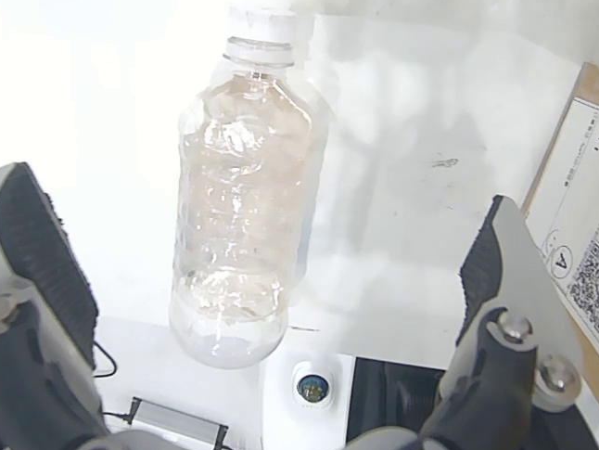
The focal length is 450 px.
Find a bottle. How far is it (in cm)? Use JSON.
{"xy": [248, 131], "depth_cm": 18.7}
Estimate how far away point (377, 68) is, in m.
0.220
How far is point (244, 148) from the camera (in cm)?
18.9
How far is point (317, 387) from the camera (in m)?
0.742
